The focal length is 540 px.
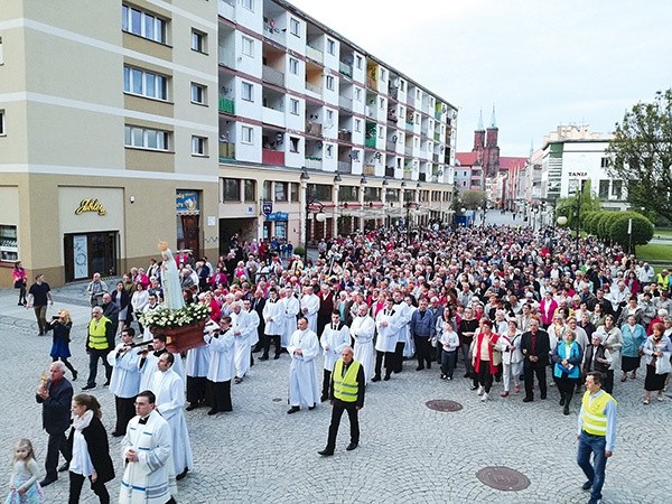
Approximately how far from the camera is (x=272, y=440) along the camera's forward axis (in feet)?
29.4

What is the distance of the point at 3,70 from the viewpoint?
2136cm

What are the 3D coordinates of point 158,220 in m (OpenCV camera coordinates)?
(-9.03, -1.62, 27.62)

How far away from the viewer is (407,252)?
2903cm

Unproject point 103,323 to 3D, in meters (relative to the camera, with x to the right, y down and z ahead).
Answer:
(-4.78, 1.46, 11.16)

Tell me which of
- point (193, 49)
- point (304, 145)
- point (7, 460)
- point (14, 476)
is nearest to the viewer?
point (14, 476)

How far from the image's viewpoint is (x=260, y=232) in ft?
119

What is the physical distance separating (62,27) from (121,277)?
36.1 feet

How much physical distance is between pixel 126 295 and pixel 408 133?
54.0 metres

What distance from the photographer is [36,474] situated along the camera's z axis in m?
5.76

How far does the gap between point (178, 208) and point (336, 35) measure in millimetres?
24037

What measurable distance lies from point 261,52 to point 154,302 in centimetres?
2644

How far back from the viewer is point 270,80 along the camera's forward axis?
121ft

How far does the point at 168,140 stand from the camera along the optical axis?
28.5 m

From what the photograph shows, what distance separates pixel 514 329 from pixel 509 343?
32 cm

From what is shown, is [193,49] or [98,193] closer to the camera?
[98,193]

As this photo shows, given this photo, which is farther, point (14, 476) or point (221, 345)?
point (221, 345)

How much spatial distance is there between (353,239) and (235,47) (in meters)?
15.7

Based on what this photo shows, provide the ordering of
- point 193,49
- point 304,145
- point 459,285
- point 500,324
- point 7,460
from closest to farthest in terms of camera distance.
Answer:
point 7,460 < point 500,324 < point 459,285 < point 193,49 < point 304,145

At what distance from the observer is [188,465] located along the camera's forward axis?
7762 mm

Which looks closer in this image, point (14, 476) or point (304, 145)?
point (14, 476)

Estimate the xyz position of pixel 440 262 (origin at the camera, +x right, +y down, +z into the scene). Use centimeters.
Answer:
(474, 48, 2459)

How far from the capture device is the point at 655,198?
1200 inches
